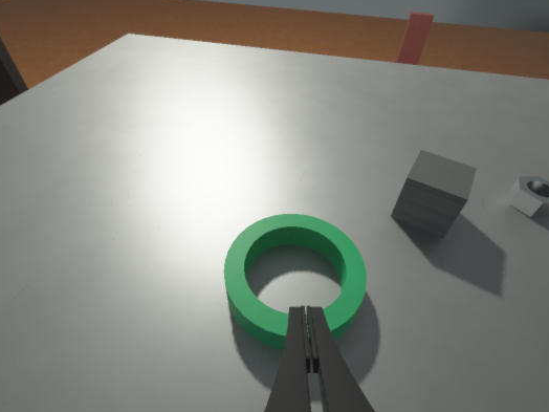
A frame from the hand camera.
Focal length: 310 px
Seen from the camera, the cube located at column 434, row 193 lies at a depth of 26.3 centimetres.
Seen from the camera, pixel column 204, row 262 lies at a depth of 26.1 centimetres.
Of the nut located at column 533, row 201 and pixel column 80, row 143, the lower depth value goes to the nut located at column 533, row 201.
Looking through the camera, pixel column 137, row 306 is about 23.3 centimetres away.
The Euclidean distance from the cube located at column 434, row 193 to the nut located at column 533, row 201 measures 12.2 centimetres.
